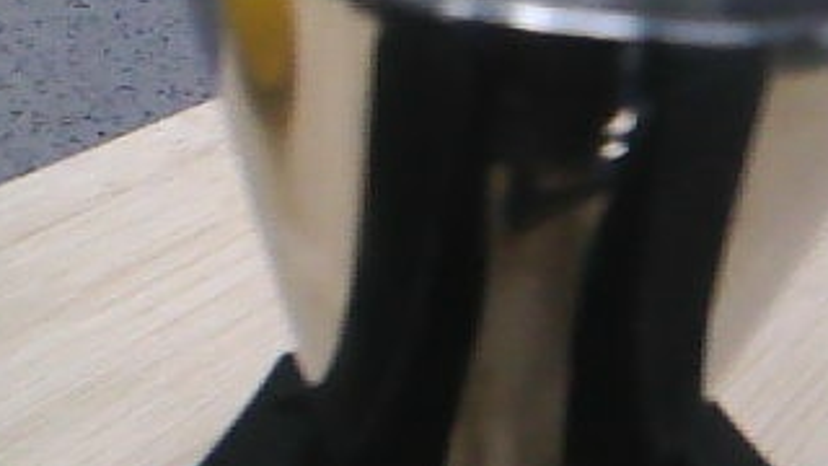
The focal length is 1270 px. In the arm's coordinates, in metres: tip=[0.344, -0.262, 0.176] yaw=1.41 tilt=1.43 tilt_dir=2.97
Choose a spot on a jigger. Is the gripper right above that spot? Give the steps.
Jigger: at (567, 27)
Spot straight below the gripper: (481, 442)
Error right in the picture ≈ -0.003 m
Error up in the picture ≈ -0.037 m (measured parallel to the ground, though from here the point appears above the landing spot)
Picture right, in the arm's axes = (cos(yaw), sin(yaw)) = (cos(1.41), sin(1.41)) = (0.160, 0.987)
Picture up, in the arm's axes = (-sin(yaw), cos(yaw)) = (-0.987, 0.160)
Move = error right × picture right + error up × picture up = -0.003 × (0.160, 0.987) + (-0.037) × (-0.987, 0.160) = (0.036, -0.009) m
Target = tip + move = (0.344, -0.262) + (0.036, -0.009) = (0.380, -0.271) m
Length of the move = √(0.036² + (-0.009)²) = 0.037 m
Lined up (within 0.02 m)? 0.037 ≥ 0.02, so no
